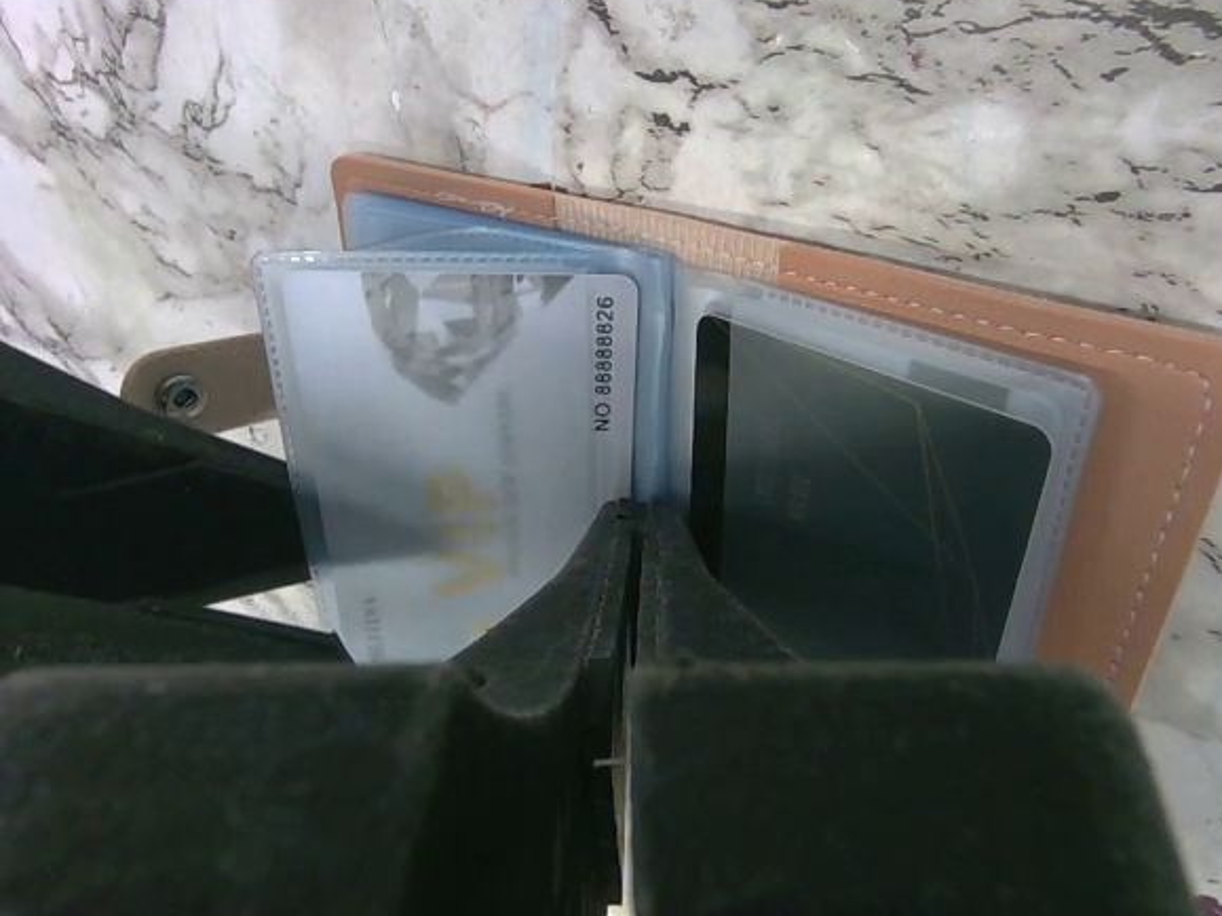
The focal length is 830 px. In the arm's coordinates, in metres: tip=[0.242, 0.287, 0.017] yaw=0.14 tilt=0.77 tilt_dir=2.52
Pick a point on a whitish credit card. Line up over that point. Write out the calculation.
Whitish credit card: at (456, 404)
Where the gripper would land: (667, 511)
Offset right in the picture ≈ -0.021 m
Offset up in the picture ≈ 0.026 m
Picture right, in the arm's axes = (cos(yaw), sin(yaw)) = (cos(0.14), sin(0.14)) = (0.990, 0.140)
Picture up, in the arm's axes = (-sin(yaw), cos(yaw)) = (-0.140, 0.990)
Move = offset right × picture right + offset up × picture up = -0.021 × (0.990, 0.140) + 0.026 × (-0.140, 0.990) = (-0.024, 0.023) m
New position = tip + move = (0.242, 0.287) + (-0.024, 0.023) = (0.218, 0.310) m
Length of the move = √((-0.024)² + 0.023²) = 0.033 m
Lined up before moving (within 0.02 m)? 0.033 ≥ 0.02, so no
